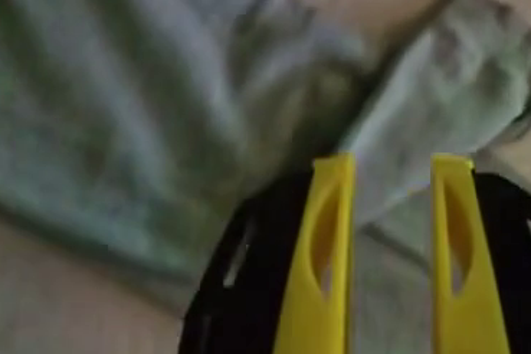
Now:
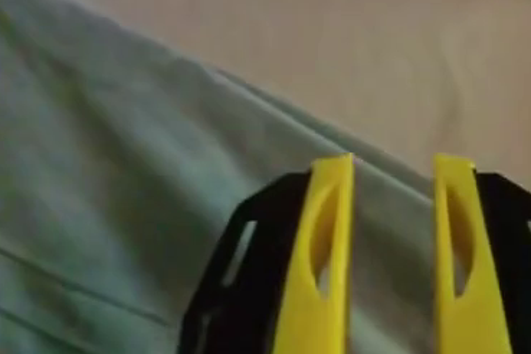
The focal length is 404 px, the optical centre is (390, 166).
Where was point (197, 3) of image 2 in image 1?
[363, 12]
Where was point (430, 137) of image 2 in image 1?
out of view
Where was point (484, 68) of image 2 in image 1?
out of view
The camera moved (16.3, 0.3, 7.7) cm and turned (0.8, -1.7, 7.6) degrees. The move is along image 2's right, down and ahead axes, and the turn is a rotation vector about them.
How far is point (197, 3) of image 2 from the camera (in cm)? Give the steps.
Same point in image 1: (363, 12)
Lens distortion: too large to triangulate
Estimated depth ≈ 38.3 cm
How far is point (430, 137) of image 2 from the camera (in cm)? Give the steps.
Same point in image 1: out of view, so can't triangulate
Estimated depth ≈ 41.8 cm
